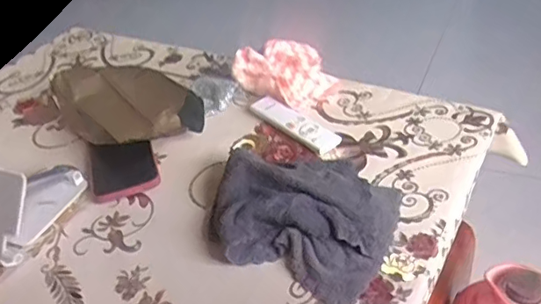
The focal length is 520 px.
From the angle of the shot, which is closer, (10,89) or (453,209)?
(453,209)

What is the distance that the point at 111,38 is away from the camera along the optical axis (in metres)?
0.970

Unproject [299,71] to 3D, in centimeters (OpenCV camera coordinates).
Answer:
(4.2, -11.4, 74.5)

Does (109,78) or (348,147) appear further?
(109,78)

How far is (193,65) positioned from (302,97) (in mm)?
217

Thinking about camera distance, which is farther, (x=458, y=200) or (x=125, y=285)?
(x=458, y=200)

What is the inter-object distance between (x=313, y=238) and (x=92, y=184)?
28.0 cm

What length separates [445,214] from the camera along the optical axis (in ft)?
1.795

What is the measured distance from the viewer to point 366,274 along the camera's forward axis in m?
0.486

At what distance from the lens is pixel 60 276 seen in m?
0.530

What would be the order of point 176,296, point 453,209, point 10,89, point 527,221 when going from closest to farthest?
point 176,296 → point 453,209 → point 10,89 → point 527,221

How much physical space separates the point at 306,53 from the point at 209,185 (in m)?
0.290

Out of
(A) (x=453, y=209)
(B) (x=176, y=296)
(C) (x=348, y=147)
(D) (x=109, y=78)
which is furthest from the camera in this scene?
(D) (x=109, y=78)

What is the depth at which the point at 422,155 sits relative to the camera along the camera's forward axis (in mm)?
621

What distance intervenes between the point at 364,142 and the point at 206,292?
10.87 inches

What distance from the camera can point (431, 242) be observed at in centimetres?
51.8

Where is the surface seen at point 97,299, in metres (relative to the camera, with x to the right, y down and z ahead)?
(-0.165, 0.141, 0.502)

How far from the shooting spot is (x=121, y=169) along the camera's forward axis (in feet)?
2.175

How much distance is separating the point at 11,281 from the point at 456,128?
529mm

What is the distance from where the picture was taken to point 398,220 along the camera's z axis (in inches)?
21.26

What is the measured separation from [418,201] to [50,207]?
0.411 metres

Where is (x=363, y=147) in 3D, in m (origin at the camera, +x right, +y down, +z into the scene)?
(0.112, -0.006, 0.637)

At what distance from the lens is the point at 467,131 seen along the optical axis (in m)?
0.641
